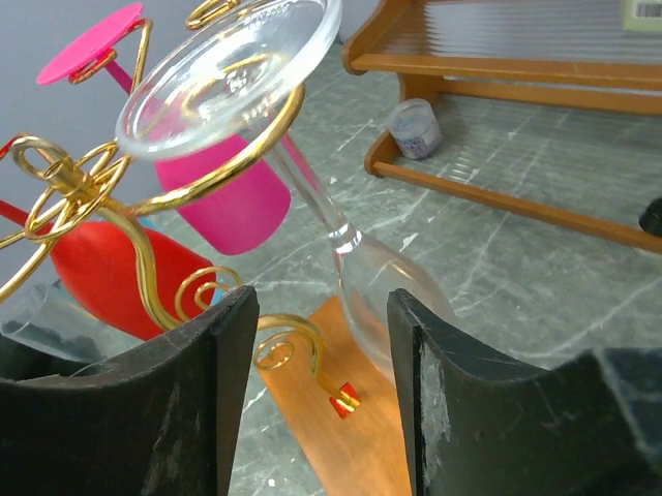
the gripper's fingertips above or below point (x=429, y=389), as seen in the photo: above
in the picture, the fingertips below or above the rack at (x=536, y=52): below
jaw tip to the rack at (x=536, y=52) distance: 0.34 metres
